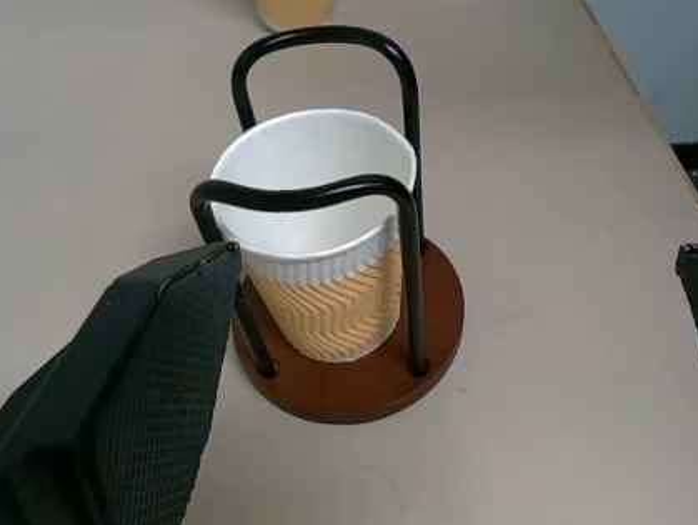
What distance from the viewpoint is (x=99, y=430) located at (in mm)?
64

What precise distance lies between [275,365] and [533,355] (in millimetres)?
114

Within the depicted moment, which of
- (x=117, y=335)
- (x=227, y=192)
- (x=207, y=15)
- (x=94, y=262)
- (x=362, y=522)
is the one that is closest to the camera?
(x=117, y=335)

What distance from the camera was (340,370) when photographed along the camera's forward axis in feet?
0.888

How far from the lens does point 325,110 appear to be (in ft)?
0.827

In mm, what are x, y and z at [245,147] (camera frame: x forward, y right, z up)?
(242, -38, 42)

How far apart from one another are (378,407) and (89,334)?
0.201 metres

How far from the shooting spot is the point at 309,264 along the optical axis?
0.212 metres

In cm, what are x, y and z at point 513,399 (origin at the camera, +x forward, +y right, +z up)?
(28.2, 7.1, -5.8)

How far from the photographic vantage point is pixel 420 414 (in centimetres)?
27.6

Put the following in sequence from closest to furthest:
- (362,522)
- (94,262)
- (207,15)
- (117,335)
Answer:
(117,335), (362,522), (94,262), (207,15)

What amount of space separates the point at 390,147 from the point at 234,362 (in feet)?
0.398

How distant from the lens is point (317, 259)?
209 millimetres

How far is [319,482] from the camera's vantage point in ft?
0.865

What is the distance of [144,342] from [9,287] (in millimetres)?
306

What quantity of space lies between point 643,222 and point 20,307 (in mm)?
313

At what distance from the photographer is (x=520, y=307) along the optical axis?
0.306 meters

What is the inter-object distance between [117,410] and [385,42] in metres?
0.192

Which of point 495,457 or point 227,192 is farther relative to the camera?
point 495,457

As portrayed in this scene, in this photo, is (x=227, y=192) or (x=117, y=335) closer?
(x=117, y=335)

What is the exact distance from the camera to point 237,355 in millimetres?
285

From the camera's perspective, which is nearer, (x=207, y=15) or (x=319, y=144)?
(x=319, y=144)

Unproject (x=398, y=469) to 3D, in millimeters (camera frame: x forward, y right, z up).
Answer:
(265, 20, -82)
